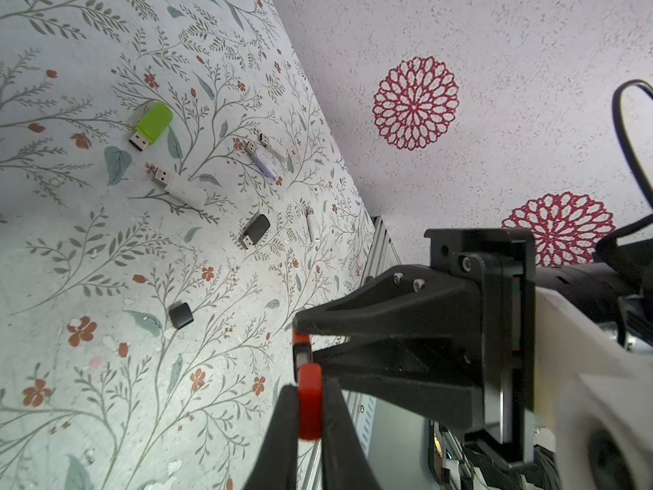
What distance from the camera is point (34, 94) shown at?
7.12 inches

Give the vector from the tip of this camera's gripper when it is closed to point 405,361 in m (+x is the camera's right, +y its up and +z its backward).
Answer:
(0.044, -0.007, -0.049)

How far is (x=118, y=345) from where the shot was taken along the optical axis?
19.3 centimetres

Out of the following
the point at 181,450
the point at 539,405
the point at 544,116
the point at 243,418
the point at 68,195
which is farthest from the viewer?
the point at 544,116

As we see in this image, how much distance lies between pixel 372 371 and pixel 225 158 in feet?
0.926

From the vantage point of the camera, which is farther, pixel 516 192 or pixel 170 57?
pixel 516 192

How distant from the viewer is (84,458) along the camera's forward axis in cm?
16.5

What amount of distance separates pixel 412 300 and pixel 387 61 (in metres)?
0.587

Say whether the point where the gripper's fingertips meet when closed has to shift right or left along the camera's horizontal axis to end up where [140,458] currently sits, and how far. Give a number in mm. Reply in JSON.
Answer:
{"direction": "left", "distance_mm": 128}

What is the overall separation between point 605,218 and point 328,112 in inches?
25.89

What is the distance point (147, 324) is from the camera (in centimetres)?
21.3

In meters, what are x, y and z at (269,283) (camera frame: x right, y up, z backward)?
(-0.072, -0.044, -0.339)

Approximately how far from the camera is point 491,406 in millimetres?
122

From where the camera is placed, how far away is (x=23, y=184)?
167 mm

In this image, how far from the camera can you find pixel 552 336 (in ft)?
0.362

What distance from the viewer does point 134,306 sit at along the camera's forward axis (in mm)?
208

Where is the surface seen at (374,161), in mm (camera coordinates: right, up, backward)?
(118, 196, -692)

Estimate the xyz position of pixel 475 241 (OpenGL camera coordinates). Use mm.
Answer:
(73, 2, -137)

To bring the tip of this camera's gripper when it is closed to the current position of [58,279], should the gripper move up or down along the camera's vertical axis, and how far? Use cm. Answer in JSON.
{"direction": "up", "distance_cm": 2.9}

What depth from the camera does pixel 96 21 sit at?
0.229 meters

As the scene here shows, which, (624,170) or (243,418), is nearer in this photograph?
(243,418)

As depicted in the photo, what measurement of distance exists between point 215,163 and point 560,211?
73.8cm

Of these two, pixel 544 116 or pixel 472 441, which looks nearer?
pixel 472 441

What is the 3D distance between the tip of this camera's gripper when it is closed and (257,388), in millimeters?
225

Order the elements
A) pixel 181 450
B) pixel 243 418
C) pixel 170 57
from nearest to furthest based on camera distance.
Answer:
1. pixel 181 450
2. pixel 243 418
3. pixel 170 57

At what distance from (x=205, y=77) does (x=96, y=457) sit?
0.352 metres

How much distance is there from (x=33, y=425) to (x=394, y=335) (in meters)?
0.207
